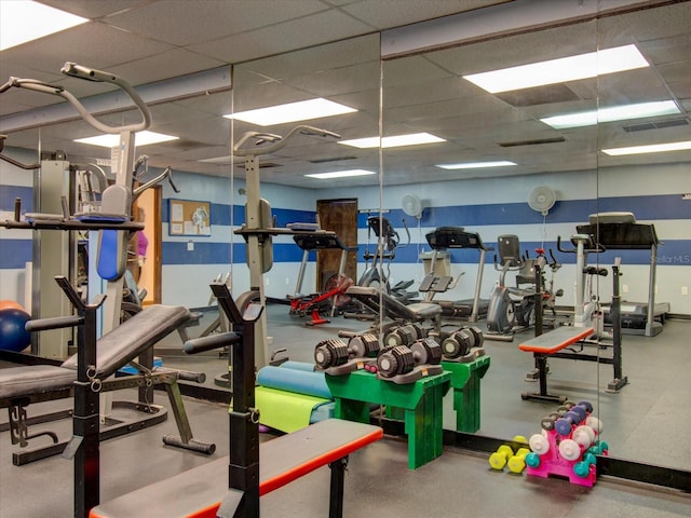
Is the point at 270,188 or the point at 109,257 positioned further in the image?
the point at 270,188

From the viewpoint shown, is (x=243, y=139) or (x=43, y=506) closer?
(x=43, y=506)

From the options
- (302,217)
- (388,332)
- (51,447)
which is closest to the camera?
(51,447)

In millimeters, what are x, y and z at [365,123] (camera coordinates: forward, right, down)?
(4488, 156, -1057)

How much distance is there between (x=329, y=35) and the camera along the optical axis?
378 cm

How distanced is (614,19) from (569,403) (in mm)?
2138

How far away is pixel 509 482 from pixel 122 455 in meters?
2.17

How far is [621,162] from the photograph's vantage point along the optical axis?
3.80 meters

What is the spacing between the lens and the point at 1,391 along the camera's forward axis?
280cm

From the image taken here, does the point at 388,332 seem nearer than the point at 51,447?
No

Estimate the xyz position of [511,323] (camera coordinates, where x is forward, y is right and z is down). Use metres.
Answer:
(5.49, 1.58, 0.61)

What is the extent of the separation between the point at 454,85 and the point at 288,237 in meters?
1.82

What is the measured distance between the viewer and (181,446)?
3416 millimetres

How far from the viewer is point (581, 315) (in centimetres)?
421

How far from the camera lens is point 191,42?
3957 mm

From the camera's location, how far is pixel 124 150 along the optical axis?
3590 millimetres

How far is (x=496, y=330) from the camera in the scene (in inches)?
211

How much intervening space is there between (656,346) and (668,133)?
2.31m

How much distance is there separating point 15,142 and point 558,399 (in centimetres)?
664

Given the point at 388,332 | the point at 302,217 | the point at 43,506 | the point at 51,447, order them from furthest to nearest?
the point at 302,217 → the point at 388,332 → the point at 51,447 → the point at 43,506

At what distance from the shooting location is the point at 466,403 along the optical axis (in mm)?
3512

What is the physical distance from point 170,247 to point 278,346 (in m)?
2.35

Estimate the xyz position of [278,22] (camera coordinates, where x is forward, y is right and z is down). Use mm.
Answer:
(3568, -418, -1470)
